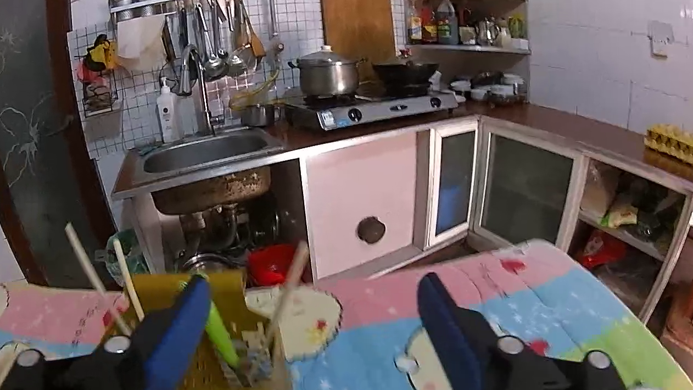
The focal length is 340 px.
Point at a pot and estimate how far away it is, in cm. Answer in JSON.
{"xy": [327, 73], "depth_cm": 124.5}
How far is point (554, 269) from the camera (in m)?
0.39
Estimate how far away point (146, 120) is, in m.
1.36
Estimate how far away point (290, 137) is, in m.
1.23
